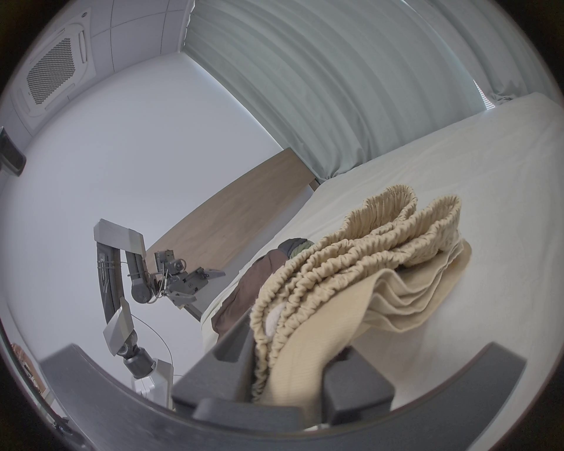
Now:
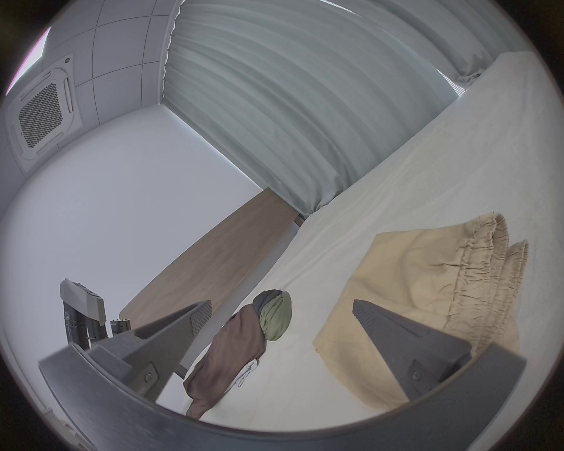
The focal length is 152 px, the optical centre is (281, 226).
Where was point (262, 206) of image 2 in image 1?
[282, 165]
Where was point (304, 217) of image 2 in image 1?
[320, 181]
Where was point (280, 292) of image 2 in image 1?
[306, 240]
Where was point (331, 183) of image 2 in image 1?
[352, 153]
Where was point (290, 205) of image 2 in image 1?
[309, 168]
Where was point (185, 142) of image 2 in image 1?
[207, 92]
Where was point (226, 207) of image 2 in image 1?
[248, 161]
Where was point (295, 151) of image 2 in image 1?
[323, 117]
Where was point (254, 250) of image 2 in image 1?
[272, 205]
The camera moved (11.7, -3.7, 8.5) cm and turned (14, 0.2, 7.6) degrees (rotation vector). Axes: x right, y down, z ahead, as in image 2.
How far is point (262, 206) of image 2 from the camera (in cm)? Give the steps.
Match in image 1: (282, 165)
Lens distortion: small
Corrected for the turn = (282, 165) rotated by (-14, -0.2, -7.6) degrees = (276, 205)
Parallax in x = 276 − 262 = 14 px
Pixels from centre = 276 − 281 = -5 px
Depth = (focal length × move right − pixels from centre × move ahead) / parallax = (152 × 11.7 − (-5) × 8.5) / 14 = (1778.4 − (-42.5)) / 14 = 1820.9 / 14 = 130.1 cm
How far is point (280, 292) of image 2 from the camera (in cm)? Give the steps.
Match in image 1: (306, 240)
Lens distortion: small
Corrected for the turn = (306, 240) rotated by (-14, -0.2, -7.6) degrees = (311, 275)
Parallax in x = 311 − 280 = 31 px
Pixels from centre = 311 − 281 = 30 px
Depth = (focal length × move right − pixels from centre × move ahead) / parallax = (152 × 11.7 − 30 × 8.5) / 31 = (1778.4 − 255) / 31 = 1523.4 / 31 = 49.1 cm
